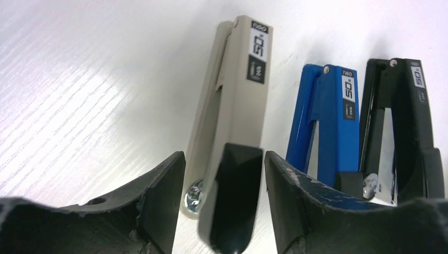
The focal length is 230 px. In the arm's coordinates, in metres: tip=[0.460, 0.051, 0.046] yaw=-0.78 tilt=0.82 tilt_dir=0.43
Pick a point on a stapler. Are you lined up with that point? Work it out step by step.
Stapler: pixel (324, 137)
Spot straight below the gripper: (224, 156)
Error right in the image ~ 0.083 m
Error up in the image ~ 0.006 m
Image right, in the arm's axes = (cos(yaw), sin(yaw)) = (cos(-0.78), sin(-0.78)) = (0.711, -0.703)
Image up, in the arm's axes = (-sin(yaw), cos(yaw)) = (0.703, 0.711)
Move = error right * image right + error up * image up = 0.083 * (0.711, -0.703) + 0.006 * (0.703, 0.711) = (0.063, -0.054) m
Goal = tip + move = (0.460, 0.051) + (0.063, -0.054) = (0.523, -0.003) m
Distance to move = sqrt(0.063**2 + (-0.054)**2) = 0.083 m
Lined up (within 0.02 m)? 0.083 >= 0.02, so no
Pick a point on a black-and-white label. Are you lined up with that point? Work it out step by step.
Black-and-white label: pixel (259, 39)
Spot straight below the gripper: (224, 156)
Error right in the image ~ 0.021 m
Error up in the image ~ 0.073 m
Image right, in the arm's axes = (cos(yaw), sin(yaw)) = (cos(-0.78), sin(-0.78)) = (0.711, -0.703)
Image up, in the arm's axes = (-sin(yaw), cos(yaw)) = (0.703, 0.711)
Move = error right * image right + error up * image up = 0.021 * (0.711, -0.703) + 0.073 * (0.703, 0.711) = (0.066, 0.037) m
Goal = tip + move = (0.460, 0.051) + (0.066, 0.037) = (0.526, 0.088) m
Distance to move = sqrt(0.066**2 + 0.037**2) = 0.076 m
Lined up (within 0.02 m)? 0.076 >= 0.02, so no
